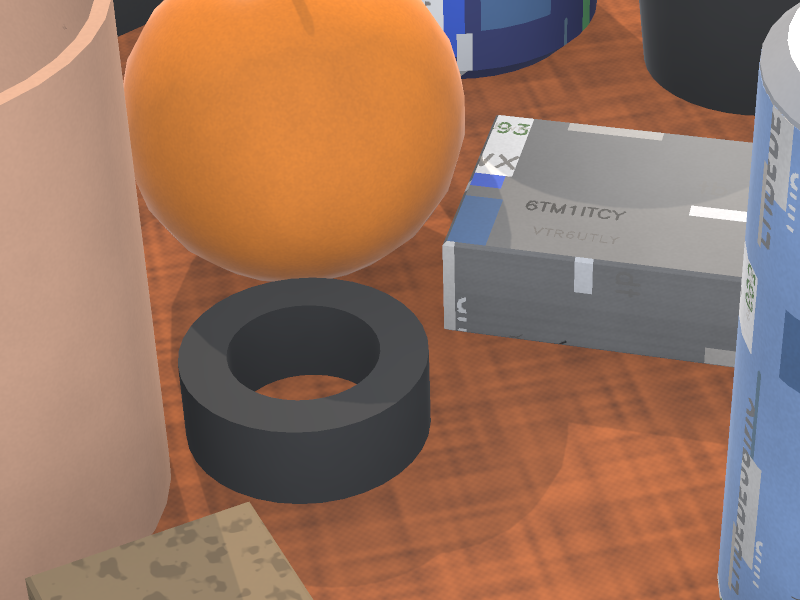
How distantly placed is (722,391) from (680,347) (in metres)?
0.014

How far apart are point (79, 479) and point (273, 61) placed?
103mm

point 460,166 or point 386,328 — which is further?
point 460,166

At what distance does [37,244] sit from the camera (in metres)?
0.367

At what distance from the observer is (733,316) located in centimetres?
45.8

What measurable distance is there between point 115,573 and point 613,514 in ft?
0.363

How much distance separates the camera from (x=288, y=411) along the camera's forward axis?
1.409 feet

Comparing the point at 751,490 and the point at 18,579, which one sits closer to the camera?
the point at 751,490

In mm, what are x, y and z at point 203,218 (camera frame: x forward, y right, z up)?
(464, -43, 18)

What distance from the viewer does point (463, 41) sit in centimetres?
55.5

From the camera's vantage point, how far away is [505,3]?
550 millimetres

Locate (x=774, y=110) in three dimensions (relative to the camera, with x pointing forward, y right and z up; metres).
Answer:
(0.332, 0.058, 0.029)

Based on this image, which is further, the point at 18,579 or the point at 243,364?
the point at 243,364

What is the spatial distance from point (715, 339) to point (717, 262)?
18 mm

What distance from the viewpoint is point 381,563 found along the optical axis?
421mm

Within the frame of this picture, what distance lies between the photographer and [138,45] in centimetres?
47.5

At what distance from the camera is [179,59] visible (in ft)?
1.503
